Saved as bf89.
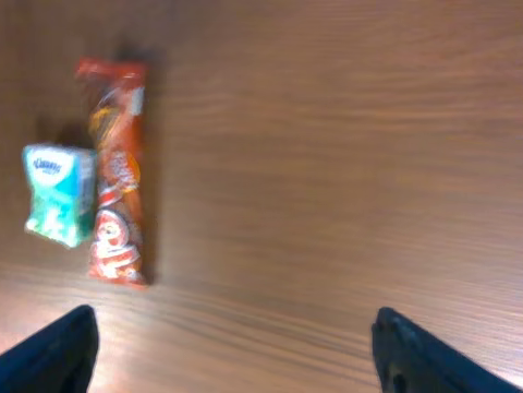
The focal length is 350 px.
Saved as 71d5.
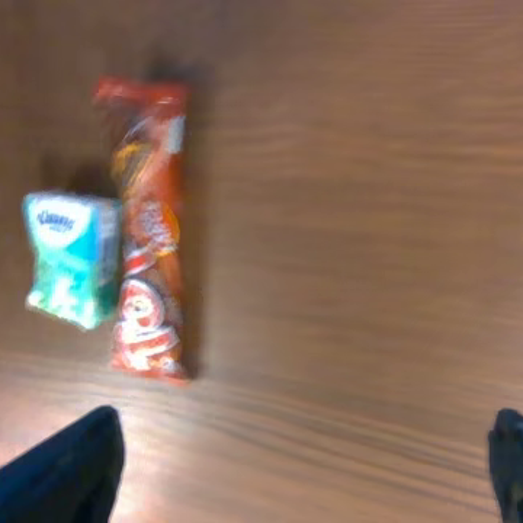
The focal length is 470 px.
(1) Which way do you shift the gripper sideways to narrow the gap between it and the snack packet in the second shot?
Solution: left
